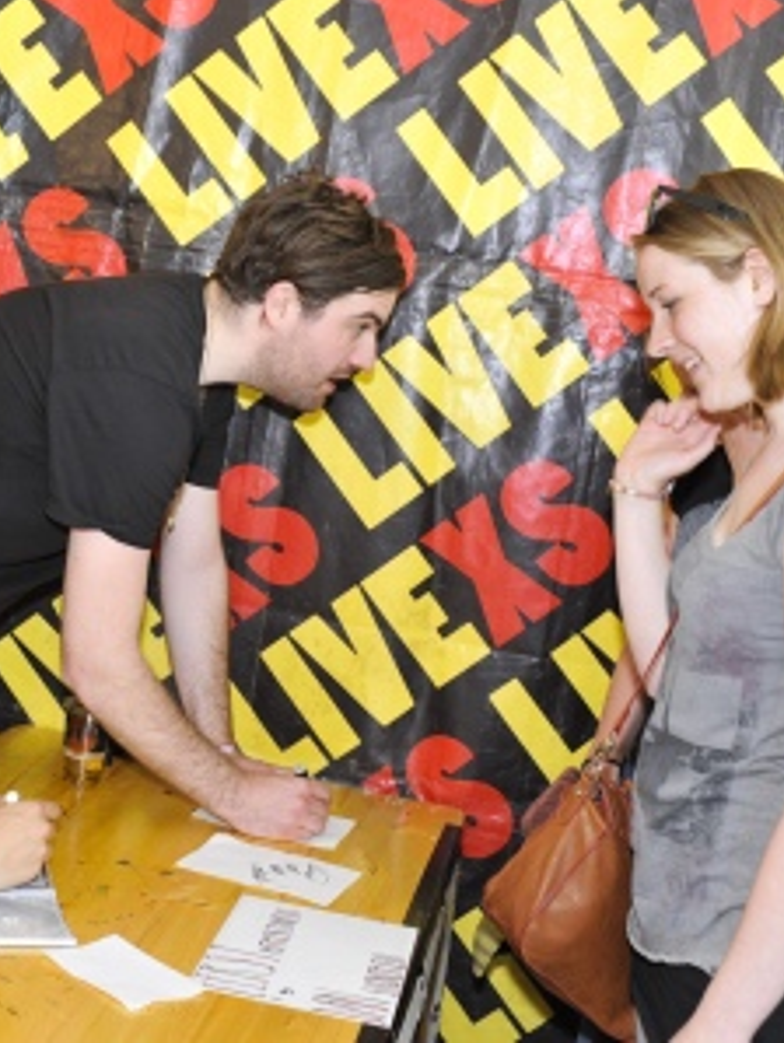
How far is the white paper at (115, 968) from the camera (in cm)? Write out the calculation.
Edge pixels: (46, 953), (203, 991)
True size: about 17.1 cm
Size in the image = sqrt((203 - 46)^2 + (991 - 953)^2) = 162 px
Focal length: about 1780 px
Depth = focal length * true size / size in the image = 1780 * 17.1 / 162 = 187.9 cm
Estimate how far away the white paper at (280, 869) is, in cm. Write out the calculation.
Edge pixels: (193, 850), (346, 891)
True size: about 20.4 cm
Size in the image = sqrt((346 - 193)^2 + (891 - 850)^2) = 158 px
Depth = focal length * true size / size in the image = 1780 * 20.4 / 158 = 229.8 cm
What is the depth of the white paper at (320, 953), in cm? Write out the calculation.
Edge pixels: (212, 941), (405, 982)
True size: about 22.0 cm
Size in the image = sqrt((405 - 212)^2 + (982 - 941)^2) = 197 px
Depth = focal length * true size / size in the image = 1780 * 22.0 / 197 = 198.8 cm
